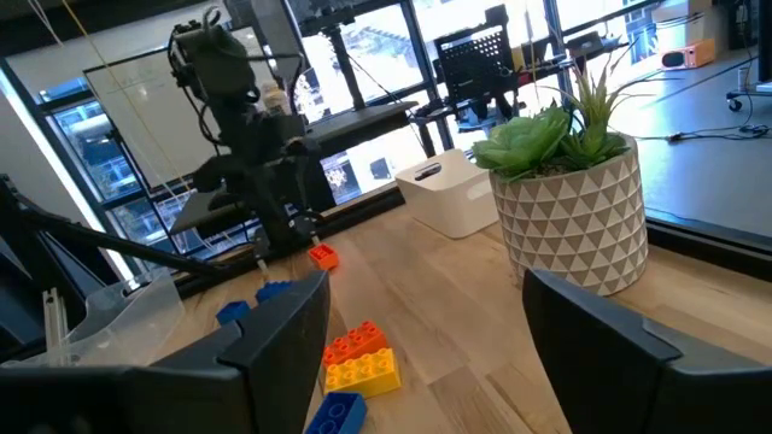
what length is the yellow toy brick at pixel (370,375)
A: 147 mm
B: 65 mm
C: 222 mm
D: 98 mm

B

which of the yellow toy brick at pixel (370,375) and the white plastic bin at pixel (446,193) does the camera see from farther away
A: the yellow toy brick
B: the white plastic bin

B

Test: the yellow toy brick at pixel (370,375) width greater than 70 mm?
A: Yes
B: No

B

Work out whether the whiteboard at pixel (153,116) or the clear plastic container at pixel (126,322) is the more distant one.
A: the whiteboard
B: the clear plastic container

A

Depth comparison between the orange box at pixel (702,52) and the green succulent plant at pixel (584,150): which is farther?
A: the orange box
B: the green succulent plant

A

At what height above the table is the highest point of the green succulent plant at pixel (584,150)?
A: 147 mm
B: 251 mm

A

